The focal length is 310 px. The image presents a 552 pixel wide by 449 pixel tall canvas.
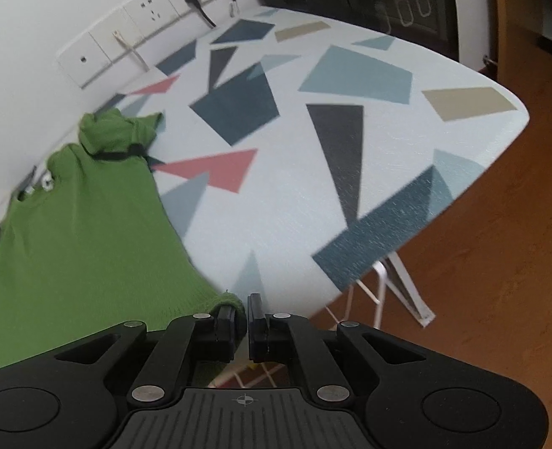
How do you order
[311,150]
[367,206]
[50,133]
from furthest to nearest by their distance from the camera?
[50,133] > [311,150] > [367,206]

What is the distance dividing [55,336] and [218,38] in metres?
0.55

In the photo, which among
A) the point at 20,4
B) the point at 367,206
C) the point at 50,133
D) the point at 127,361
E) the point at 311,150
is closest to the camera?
the point at 127,361

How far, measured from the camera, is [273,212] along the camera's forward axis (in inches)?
9.68

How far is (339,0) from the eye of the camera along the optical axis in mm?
391

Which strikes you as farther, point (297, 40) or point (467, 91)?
point (297, 40)

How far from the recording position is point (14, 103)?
448mm

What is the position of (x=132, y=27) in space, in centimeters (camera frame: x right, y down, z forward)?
(-27.5, -39.8, 49.5)

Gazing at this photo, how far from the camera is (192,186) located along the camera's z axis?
0.30 metres

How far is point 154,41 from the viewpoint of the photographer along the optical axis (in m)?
0.54

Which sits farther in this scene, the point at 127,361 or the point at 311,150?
the point at 311,150

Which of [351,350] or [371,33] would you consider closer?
[351,350]

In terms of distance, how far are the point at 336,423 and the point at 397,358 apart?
0.111 feet

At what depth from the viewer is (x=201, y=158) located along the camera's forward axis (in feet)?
1.04

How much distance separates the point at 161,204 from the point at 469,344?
2.967 feet

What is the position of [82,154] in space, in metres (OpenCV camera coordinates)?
(-0.287, -0.106, 0.402)

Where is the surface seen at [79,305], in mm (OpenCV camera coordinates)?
(-180, 76, 245)

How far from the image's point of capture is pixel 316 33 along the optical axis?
0.40 metres

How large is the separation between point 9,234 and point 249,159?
0.43 metres

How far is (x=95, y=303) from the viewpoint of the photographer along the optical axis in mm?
238

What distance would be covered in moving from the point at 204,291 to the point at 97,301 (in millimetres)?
106

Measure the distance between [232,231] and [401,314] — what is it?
31.50 inches

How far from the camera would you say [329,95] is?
12.04 inches
